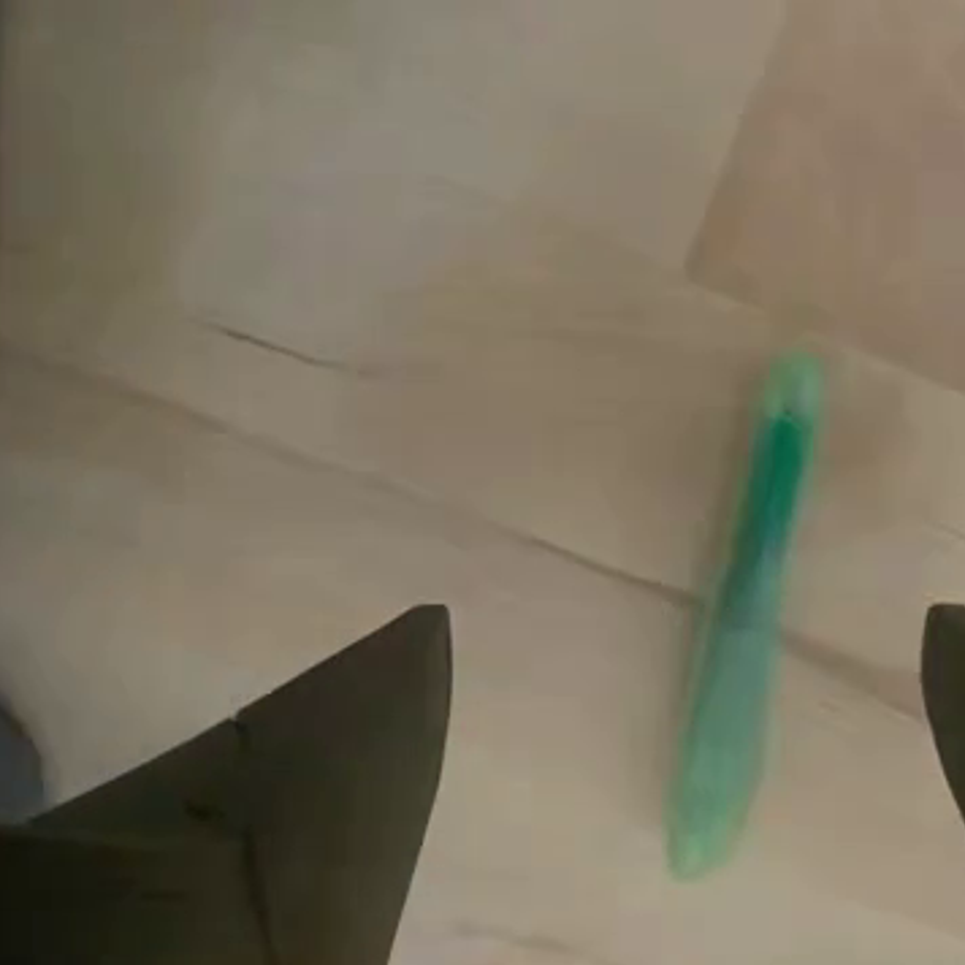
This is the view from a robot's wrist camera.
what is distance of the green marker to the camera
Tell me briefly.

It's 5.7 inches away.

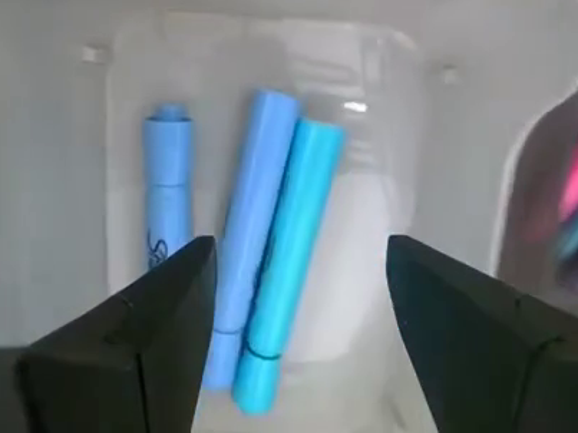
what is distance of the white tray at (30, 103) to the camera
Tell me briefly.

It's 4.7 inches away.

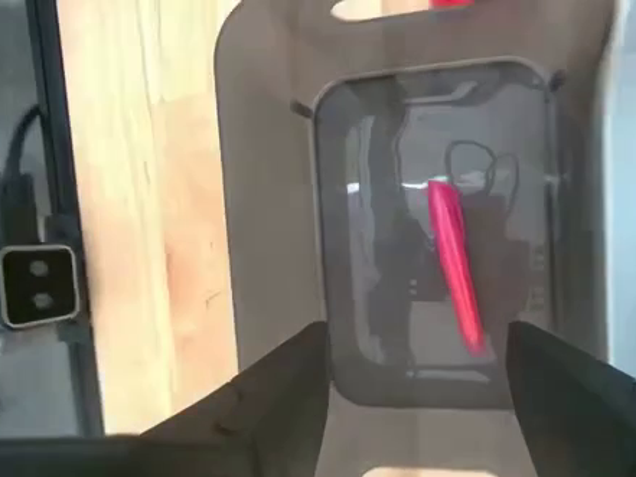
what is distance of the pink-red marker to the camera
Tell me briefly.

It's 9.0 inches away.

